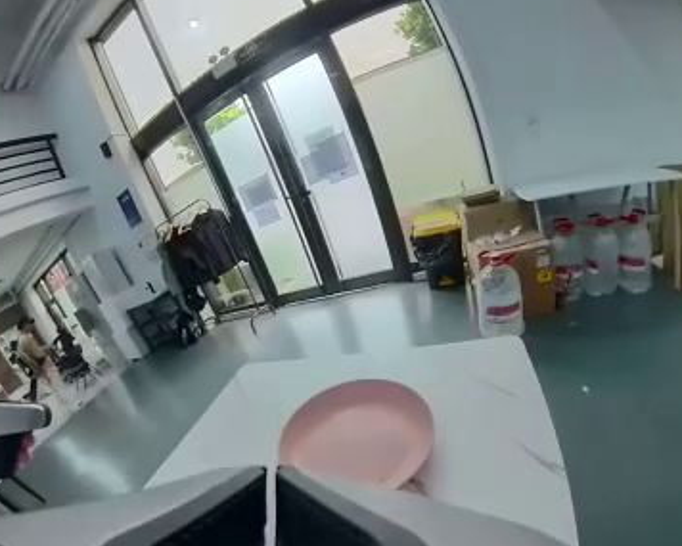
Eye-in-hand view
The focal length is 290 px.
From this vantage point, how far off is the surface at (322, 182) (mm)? Depth: 2974 mm.
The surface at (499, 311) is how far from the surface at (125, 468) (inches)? I get 110.5 in.
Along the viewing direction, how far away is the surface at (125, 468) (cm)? Its depth is about 145.6 cm.
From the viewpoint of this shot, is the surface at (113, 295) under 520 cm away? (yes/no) Yes
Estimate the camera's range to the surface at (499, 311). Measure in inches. About 65.6 in from the camera.
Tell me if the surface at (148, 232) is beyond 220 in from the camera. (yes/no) No
